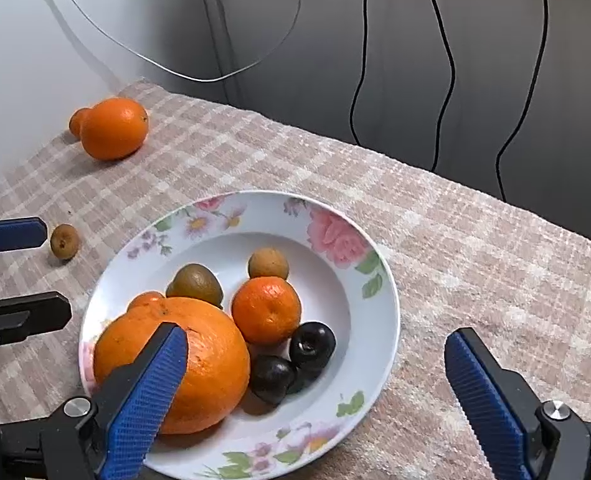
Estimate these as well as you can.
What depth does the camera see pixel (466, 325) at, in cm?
20.2 centimeters.
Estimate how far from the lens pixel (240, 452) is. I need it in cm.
15.3 centimeters.
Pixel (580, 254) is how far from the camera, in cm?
21.6 centimeters.
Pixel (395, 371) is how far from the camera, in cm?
19.2 centimeters.
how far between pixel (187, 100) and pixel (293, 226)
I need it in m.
0.283 meters.
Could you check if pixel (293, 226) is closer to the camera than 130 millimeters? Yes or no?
No.
